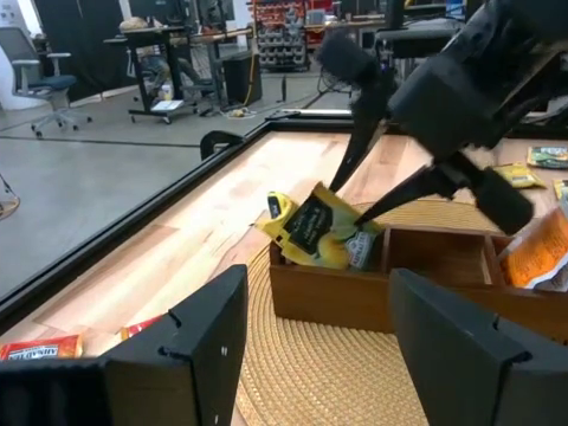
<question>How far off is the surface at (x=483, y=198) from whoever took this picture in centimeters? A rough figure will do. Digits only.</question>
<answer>25</answer>
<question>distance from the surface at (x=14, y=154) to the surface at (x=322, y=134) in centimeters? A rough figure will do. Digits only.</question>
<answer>406</answer>
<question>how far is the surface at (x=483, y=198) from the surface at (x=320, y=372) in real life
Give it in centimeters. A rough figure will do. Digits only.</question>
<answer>15</answer>
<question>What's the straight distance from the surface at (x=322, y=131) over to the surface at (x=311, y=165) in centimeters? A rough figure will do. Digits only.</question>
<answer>17</answer>
